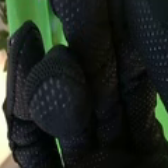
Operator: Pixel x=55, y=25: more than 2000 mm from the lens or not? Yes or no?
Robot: No.
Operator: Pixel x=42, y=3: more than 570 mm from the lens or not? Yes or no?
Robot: Yes.
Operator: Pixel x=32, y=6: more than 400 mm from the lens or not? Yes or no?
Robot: Yes.
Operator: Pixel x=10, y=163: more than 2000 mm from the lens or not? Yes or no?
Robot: Yes.
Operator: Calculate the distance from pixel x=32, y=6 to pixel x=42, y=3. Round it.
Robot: 5 cm.
